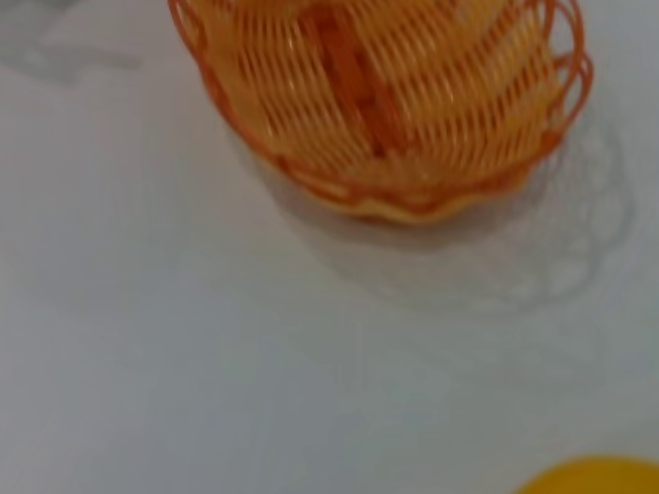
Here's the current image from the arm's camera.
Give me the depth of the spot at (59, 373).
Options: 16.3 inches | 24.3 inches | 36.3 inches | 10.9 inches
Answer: 10.9 inches
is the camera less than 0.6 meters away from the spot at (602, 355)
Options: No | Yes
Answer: Yes
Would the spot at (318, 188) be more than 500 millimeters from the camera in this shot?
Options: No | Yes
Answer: No
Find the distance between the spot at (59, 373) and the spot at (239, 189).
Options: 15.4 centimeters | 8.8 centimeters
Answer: 8.8 centimeters
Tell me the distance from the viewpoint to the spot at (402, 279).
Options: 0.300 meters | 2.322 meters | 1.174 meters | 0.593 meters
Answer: 0.300 meters
